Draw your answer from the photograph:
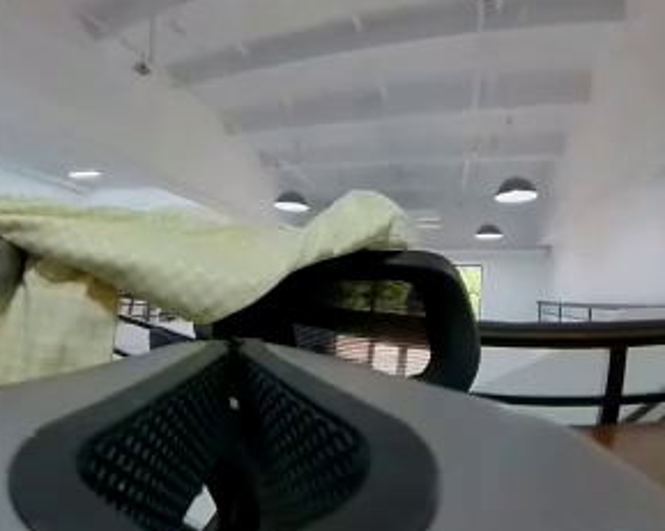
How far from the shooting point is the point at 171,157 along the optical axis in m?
4.333

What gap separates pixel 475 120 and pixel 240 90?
3146 millimetres

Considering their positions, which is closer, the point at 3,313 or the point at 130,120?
the point at 3,313

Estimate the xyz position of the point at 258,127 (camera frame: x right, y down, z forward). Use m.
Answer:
(-1.073, -2.082, 4.925)

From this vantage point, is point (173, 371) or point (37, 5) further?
point (37, 5)

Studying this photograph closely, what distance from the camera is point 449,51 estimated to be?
3284 mm

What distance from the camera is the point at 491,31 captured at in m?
2.939

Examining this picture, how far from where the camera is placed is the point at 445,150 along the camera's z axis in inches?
197.57

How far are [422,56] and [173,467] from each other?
415.3cm

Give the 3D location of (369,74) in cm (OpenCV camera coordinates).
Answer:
(51.9, -218.3, 373.6)

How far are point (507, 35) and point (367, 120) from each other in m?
2.063

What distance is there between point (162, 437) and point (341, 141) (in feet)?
17.568

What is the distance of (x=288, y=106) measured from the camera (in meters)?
4.439

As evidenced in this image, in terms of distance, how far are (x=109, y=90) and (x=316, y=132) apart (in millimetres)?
2955

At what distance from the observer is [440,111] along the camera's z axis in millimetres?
4170

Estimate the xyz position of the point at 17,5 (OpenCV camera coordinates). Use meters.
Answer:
(-3.092, -2.494, 1.898)

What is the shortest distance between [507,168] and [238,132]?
13.913 ft

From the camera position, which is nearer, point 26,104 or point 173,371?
point 173,371

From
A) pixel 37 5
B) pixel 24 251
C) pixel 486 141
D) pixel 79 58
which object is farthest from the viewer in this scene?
pixel 486 141

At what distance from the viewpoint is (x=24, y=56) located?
2216 millimetres

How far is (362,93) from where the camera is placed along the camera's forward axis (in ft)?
13.384

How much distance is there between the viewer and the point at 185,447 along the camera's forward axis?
9.2 cm

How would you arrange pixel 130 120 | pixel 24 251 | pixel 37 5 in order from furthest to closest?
pixel 130 120 > pixel 37 5 > pixel 24 251
